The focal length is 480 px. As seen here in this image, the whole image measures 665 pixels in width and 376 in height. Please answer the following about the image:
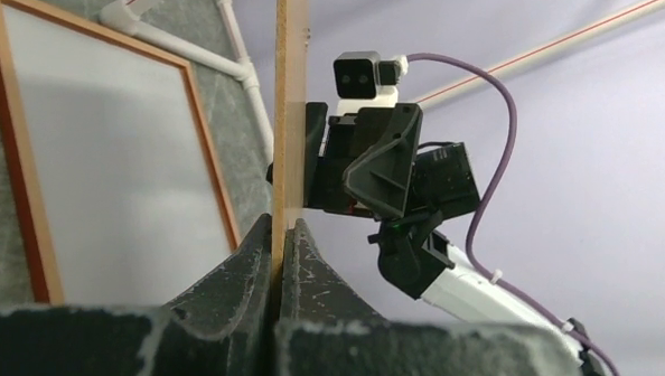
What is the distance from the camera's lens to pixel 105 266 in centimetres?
49.3

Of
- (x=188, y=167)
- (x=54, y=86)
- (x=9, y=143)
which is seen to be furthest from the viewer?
(x=188, y=167)

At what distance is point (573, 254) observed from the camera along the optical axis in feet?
2.585

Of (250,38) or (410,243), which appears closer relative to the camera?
(410,243)

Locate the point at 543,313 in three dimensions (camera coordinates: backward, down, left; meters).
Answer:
(-0.556, 0.140, -0.234)

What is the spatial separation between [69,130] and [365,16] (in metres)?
0.592

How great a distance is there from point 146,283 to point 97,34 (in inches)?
12.45

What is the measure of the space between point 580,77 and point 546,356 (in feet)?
2.806

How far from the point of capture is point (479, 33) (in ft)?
2.745

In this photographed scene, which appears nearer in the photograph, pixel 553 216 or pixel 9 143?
pixel 9 143

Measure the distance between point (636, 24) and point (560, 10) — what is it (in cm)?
11.0

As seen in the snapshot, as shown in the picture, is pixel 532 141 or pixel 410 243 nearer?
pixel 410 243

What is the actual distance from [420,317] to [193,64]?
1.939 ft

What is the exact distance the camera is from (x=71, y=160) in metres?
0.493

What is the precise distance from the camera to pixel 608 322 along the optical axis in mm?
775

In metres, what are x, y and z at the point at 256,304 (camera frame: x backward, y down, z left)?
(-0.082, 0.020, 0.013)

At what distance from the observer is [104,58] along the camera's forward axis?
59.3cm

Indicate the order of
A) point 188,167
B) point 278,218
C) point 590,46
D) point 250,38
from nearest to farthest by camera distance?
point 278,218
point 188,167
point 590,46
point 250,38

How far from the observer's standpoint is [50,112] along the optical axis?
0.487 metres

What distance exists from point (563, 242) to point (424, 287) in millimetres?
387

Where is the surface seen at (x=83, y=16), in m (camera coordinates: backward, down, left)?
(-0.584, -0.218, 0.316)

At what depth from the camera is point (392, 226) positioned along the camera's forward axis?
50.1 centimetres

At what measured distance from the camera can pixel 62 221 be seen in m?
0.460
